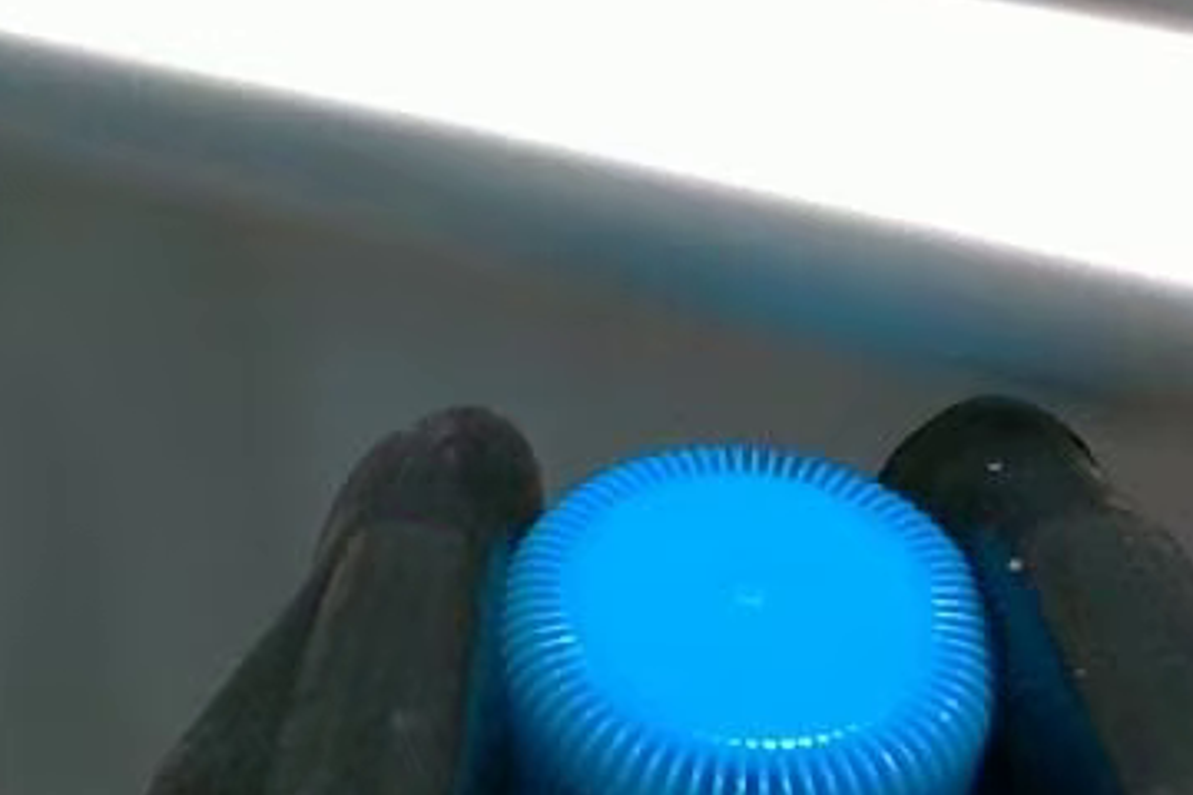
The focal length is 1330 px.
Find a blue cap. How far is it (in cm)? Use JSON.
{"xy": [740, 634], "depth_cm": 7.4}
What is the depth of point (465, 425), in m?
0.09
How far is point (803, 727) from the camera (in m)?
0.07
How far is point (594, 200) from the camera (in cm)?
8.5
